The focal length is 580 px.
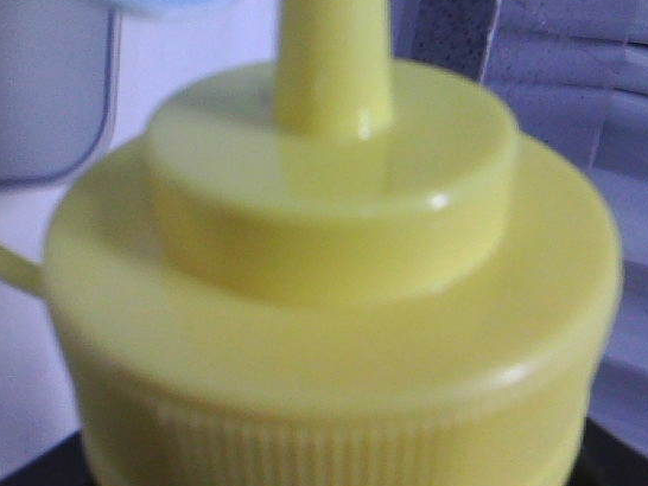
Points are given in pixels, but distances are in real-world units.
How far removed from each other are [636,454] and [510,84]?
0.28m

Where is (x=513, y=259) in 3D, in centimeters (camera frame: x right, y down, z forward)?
(2.1, 0.2, 6.4)

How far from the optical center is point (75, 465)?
0.238 ft

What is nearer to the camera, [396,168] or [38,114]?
[396,168]

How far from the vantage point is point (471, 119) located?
0.07 meters

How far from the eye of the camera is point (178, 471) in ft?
0.19

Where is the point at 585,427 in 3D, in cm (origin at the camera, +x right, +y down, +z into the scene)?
(3.6, 2.5, 7.9)

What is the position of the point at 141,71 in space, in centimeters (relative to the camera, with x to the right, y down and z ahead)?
(-7.0, -6.6, 22.8)

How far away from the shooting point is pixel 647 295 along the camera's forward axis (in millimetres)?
887

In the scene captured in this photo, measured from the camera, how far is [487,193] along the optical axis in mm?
61

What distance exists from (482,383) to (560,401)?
0.01 meters

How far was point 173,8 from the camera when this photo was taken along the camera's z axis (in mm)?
75

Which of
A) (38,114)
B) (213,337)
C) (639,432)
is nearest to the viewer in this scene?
(213,337)

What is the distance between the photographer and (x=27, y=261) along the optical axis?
0.340 ft

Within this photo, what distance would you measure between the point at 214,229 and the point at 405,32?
26.3 cm

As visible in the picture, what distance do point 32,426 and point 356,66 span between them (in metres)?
0.22

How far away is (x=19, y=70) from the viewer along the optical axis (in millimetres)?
150

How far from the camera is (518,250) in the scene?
65 mm

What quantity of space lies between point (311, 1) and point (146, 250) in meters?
0.03

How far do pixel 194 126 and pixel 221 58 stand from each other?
0.21 m

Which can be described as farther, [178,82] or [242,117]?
[178,82]

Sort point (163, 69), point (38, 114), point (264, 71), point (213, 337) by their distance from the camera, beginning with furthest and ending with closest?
point (163, 69)
point (38, 114)
point (264, 71)
point (213, 337)
